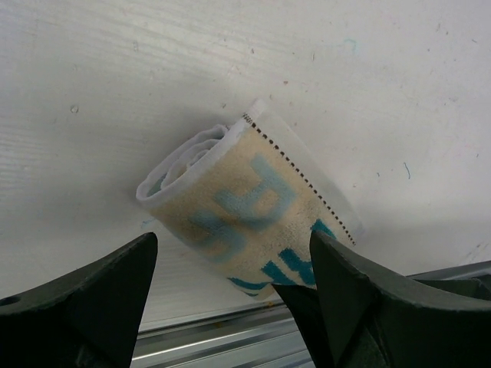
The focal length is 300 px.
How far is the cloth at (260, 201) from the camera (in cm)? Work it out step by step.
Physical span ~ 8.3 cm
Endpoints: (205, 257), (308, 154)
Span in the image = sqrt((308 - 205)**2 + (257 - 154)**2) = 146 px
Distance = focal length * physical span / span in the image = 300 * 8.3 / 146 = 17.1 cm
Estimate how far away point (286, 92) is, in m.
0.215
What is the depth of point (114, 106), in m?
0.166
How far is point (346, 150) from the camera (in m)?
0.261
